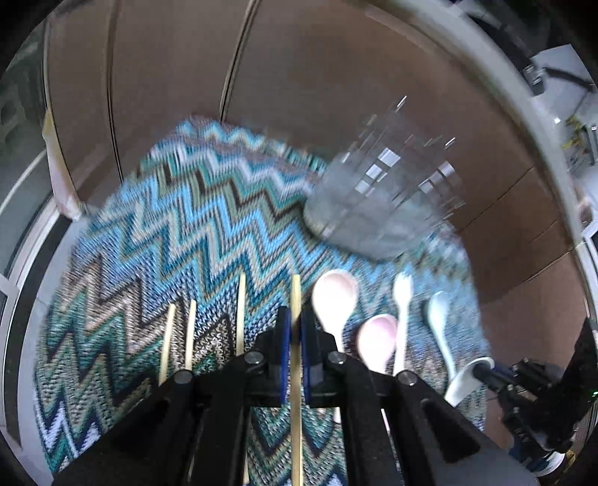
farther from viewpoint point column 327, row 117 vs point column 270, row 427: point column 327, row 117
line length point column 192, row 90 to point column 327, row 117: 22 centimeters
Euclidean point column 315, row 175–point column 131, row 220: 26 centimeters
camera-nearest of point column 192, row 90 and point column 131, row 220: point column 131, row 220
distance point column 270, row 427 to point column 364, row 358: 11 centimeters
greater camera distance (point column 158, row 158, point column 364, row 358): point column 158, row 158
